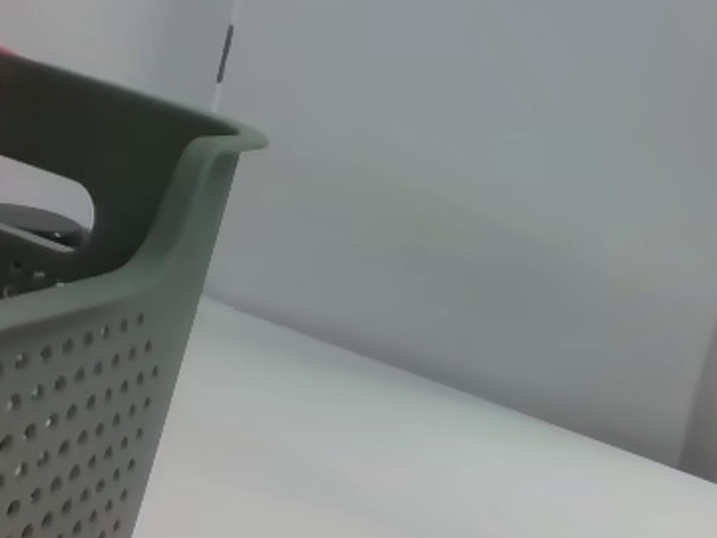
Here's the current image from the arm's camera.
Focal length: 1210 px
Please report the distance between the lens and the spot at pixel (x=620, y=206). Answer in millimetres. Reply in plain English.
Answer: Relative to the camera, the spot at pixel (x=620, y=206) sits at a depth of 831 mm.
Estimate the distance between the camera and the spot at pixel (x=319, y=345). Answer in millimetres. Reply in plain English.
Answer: The camera's distance to the spot at pixel (x=319, y=345) comes out to 858 mm.
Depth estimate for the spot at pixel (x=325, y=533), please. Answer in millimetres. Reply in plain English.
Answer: The spot at pixel (x=325, y=533) is at a depth of 568 mm.
